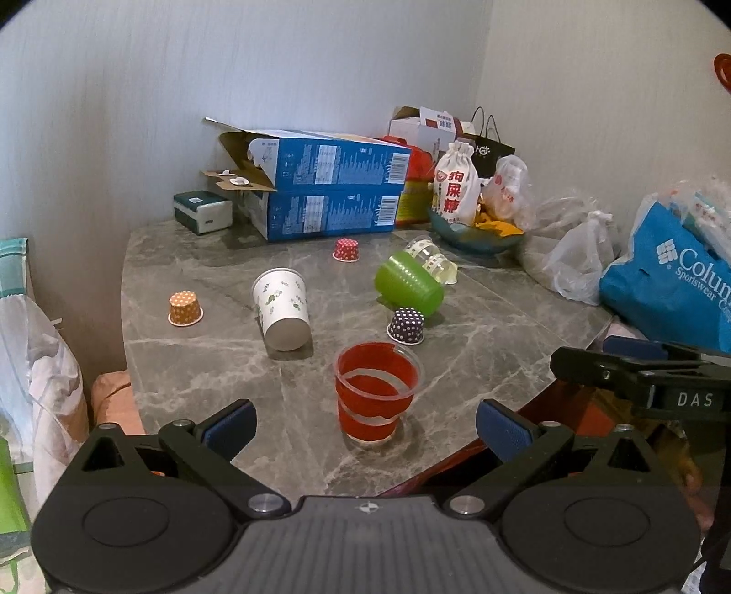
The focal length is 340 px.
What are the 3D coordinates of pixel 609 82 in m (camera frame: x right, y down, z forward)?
(0.729, -0.723, 0.618)

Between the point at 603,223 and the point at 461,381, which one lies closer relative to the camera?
the point at 461,381

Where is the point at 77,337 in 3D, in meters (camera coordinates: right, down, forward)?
(-0.759, 0.036, 0.660)

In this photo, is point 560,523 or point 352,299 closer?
point 560,523

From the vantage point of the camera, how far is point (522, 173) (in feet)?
2.056

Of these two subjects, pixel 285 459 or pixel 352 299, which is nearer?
pixel 285 459

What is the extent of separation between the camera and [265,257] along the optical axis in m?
0.576

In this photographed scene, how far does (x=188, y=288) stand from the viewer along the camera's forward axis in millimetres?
460

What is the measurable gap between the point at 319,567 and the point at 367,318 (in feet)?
1.381

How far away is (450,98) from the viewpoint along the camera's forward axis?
95.4 cm

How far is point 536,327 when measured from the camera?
0.515m

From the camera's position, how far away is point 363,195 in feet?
2.237

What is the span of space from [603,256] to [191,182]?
0.988 metres

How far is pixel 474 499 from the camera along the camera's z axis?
0.060 meters

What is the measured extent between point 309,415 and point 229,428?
0.212 m

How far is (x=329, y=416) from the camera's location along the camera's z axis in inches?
12.45

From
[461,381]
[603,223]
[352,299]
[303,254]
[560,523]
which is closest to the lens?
[560,523]

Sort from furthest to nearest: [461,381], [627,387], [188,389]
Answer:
[461,381], [188,389], [627,387]

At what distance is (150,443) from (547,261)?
73.6cm

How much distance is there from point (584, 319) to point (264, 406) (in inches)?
23.54

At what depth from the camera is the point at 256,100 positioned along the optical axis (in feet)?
2.139

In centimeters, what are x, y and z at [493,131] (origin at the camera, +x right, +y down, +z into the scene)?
(45.6, -68.7, 101.2)

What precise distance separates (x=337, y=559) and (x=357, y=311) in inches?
16.98
